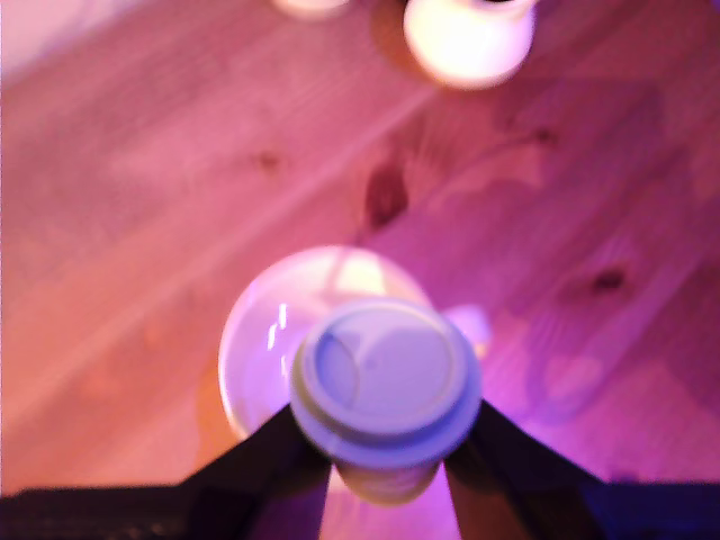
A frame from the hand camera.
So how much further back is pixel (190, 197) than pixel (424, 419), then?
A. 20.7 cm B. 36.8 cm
A. 20.7 cm
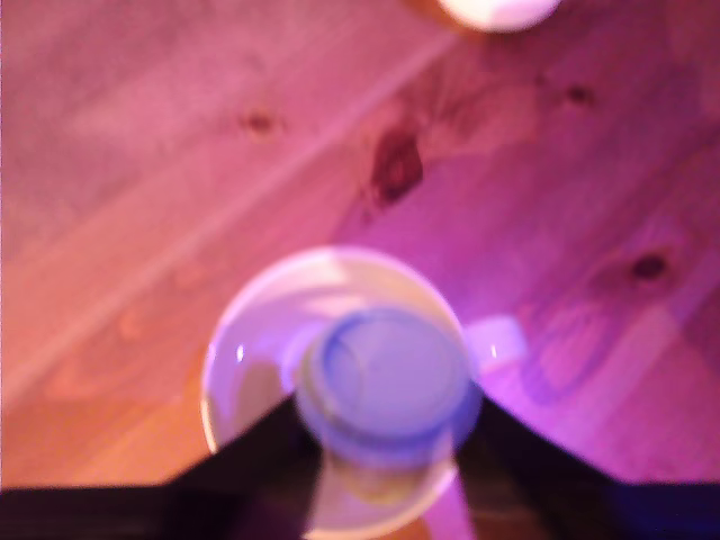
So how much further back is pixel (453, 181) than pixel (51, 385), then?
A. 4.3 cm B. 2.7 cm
A. 4.3 cm
